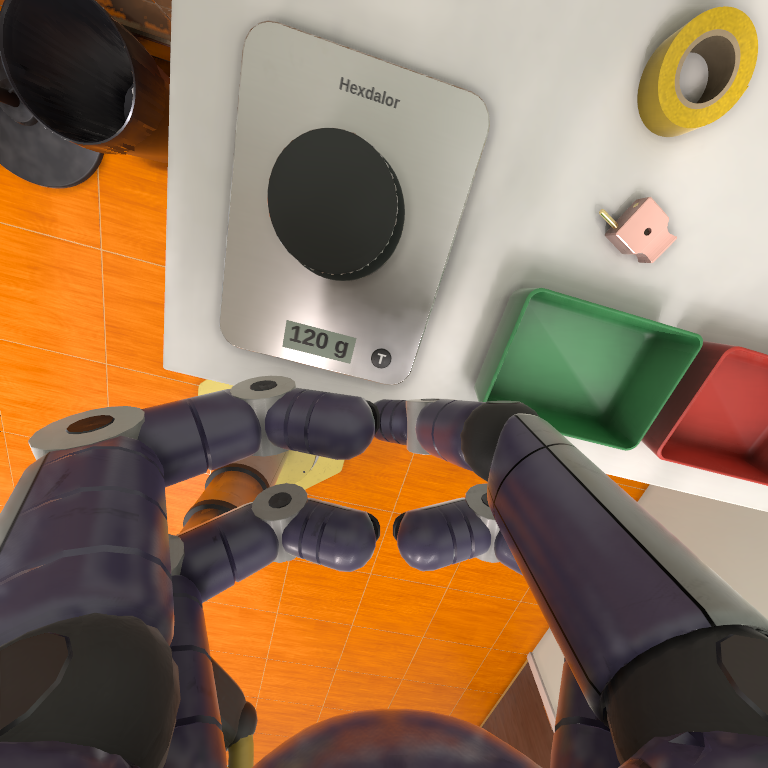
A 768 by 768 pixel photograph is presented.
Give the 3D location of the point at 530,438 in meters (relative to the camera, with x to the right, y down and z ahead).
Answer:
(0.042, 0.015, 0.093)

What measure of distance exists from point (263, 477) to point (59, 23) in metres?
1.07

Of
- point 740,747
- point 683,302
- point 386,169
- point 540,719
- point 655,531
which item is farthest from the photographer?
point 540,719

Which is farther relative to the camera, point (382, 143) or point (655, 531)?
point (382, 143)

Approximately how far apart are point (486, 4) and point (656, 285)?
24.5 cm

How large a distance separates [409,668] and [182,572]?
2.31 metres

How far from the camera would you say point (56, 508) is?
67 mm

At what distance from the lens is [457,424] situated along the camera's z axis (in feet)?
0.41

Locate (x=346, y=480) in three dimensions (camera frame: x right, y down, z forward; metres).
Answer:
(-0.155, 0.400, 1.359)

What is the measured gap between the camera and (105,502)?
71 mm

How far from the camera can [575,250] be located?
0.27 m

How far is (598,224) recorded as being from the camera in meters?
0.27

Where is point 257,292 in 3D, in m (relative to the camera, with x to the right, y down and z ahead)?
(-0.102, -0.074, 0.266)

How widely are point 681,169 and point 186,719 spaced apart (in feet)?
1.35

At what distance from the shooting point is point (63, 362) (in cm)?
115.8

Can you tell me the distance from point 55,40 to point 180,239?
0.91 meters

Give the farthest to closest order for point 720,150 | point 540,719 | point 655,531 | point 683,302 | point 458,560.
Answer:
point 540,719 → point 683,302 → point 720,150 → point 458,560 → point 655,531

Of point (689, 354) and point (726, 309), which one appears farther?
point (726, 309)

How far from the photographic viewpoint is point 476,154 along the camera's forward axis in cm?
23.2

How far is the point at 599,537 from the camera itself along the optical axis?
62mm

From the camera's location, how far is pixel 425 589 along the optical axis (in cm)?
160.6

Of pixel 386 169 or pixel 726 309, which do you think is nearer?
pixel 386 169

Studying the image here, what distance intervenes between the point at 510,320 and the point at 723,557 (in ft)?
4.73
